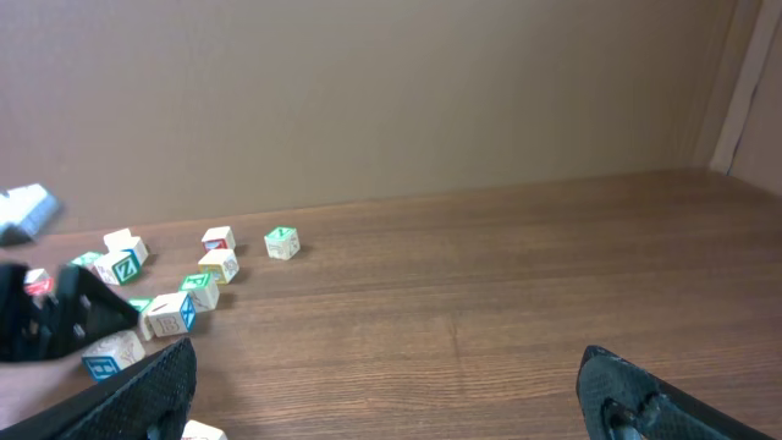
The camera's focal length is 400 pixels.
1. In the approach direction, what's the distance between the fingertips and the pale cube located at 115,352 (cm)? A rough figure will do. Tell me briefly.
Roughly 18 cm ahead of the tips.
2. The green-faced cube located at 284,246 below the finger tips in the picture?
No.
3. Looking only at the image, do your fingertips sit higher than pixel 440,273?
No.
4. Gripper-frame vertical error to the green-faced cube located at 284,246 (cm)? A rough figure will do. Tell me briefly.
You'd move 16 cm down.
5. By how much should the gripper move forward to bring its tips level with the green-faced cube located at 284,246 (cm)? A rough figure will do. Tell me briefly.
The green-faced cube located at 284,246: 36 cm.
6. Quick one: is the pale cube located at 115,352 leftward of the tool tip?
Yes.
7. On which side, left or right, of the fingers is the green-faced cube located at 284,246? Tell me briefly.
I'm going with left.
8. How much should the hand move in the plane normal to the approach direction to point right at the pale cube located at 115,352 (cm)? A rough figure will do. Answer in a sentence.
It's 23 cm left and 17 cm down in the gripper's frame.
